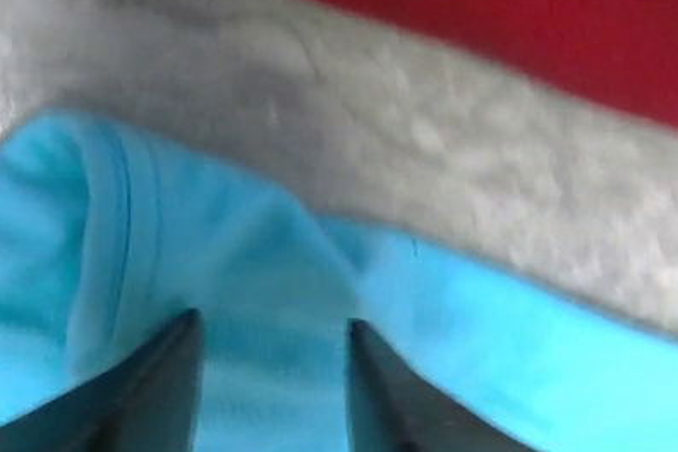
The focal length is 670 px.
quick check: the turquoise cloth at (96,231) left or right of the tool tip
Left
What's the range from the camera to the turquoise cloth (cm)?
Around 12.3 cm
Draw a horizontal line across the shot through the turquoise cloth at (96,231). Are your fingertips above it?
No
